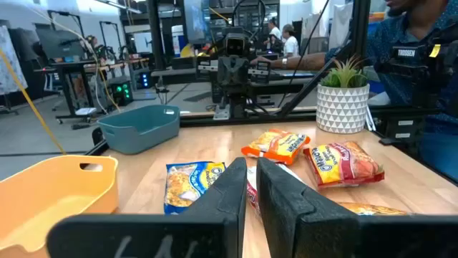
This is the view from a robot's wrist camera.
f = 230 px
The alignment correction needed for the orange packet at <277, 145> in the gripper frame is 3.5 inches to the right and 5.7 inches down.
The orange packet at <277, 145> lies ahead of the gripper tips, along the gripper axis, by 14.4 inches.
